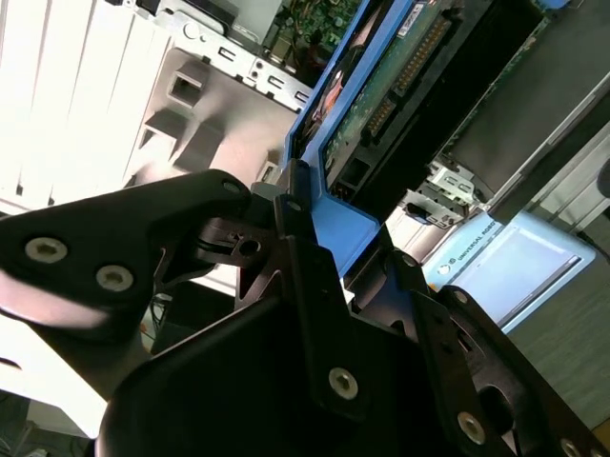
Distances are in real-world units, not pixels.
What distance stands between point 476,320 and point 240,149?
0.397 meters

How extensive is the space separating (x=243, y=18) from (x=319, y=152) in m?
0.157

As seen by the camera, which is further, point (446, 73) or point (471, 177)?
point (471, 177)

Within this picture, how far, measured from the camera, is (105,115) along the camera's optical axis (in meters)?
0.448

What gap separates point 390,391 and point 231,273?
1.719 feet

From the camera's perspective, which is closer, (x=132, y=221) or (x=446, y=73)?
(x=132, y=221)

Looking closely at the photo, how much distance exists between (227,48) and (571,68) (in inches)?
11.52

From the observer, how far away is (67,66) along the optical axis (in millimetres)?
418

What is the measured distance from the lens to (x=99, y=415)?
62 millimetres

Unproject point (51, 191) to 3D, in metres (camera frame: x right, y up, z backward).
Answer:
(-0.339, 0.046, -0.502)

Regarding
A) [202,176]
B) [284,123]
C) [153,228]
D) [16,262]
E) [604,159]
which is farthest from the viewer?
[604,159]

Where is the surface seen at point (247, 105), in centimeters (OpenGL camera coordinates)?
(-6.6, 14.1, -43.8)

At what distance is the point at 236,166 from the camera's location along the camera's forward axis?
47.8 cm

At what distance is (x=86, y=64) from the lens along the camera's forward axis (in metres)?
0.417

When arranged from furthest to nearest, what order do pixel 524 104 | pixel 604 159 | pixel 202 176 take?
pixel 604 159
pixel 524 104
pixel 202 176

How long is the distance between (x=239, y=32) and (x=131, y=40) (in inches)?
8.39

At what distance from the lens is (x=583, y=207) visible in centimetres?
53.5

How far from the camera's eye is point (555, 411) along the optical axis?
0.287 ft

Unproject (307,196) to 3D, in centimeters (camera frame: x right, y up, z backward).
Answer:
(0.1, 1.1, -13.5)

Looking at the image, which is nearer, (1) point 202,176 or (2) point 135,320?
(2) point 135,320

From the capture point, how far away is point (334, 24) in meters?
0.382

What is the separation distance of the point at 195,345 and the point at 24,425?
101.65 inches

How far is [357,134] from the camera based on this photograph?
133 millimetres
